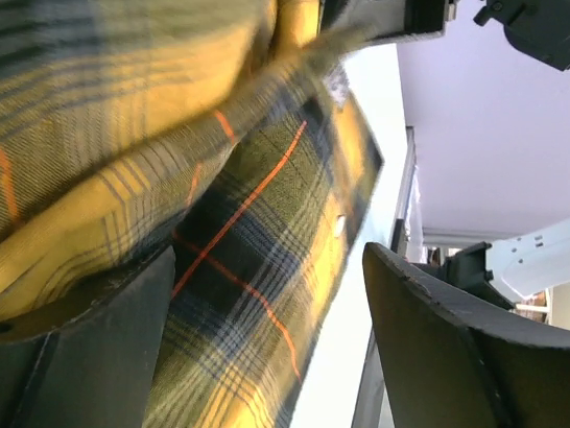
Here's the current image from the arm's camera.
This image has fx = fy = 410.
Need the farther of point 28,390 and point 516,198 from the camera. point 516,198
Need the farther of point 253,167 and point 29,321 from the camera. point 253,167
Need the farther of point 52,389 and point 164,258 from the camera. point 164,258
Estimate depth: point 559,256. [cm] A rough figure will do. 45 cm
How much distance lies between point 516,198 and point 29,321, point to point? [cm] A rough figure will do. 87 cm
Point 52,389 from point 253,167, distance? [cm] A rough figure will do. 12 cm
